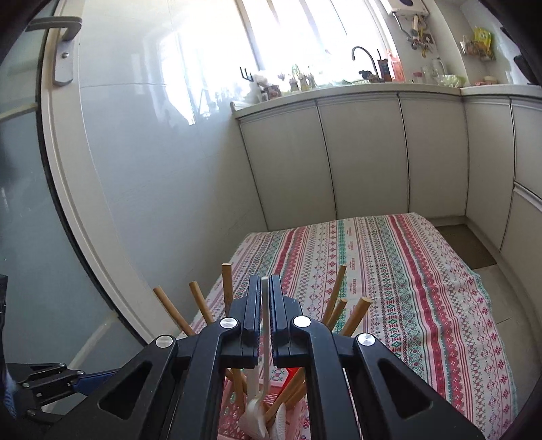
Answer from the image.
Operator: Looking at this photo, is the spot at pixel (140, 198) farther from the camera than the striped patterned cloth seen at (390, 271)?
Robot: Yes.
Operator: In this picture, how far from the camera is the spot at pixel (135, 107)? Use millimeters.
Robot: 410 mm, roughly.
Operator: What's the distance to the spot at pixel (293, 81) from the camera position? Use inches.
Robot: 48.6 in, roughly.
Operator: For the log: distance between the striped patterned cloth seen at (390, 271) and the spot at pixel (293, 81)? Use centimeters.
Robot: About 145.5 cm.
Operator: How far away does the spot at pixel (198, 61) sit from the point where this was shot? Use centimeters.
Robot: About 64.5 cm.
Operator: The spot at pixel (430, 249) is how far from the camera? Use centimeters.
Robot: It's roughly 37.2 cm from the lens.
